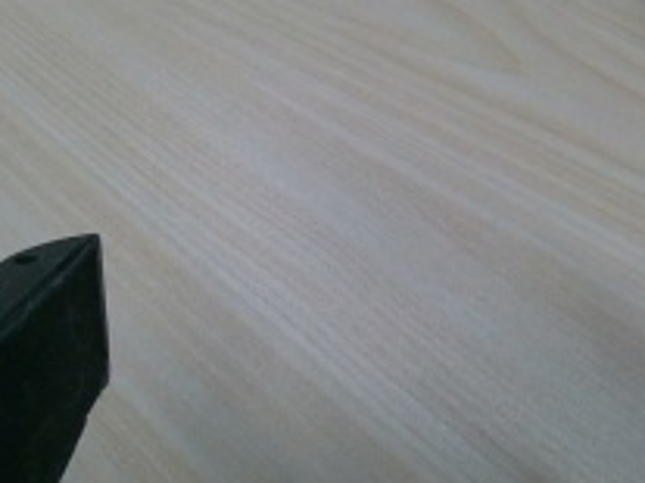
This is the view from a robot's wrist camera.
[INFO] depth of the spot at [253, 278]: 6.1 inches
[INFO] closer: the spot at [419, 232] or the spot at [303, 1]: the spot at [419, 232]
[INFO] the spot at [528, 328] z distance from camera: 5.7 inches
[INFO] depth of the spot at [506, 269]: 6.0 inches
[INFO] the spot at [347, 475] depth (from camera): 5.1 inches
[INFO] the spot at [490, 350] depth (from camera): 5.6 inches
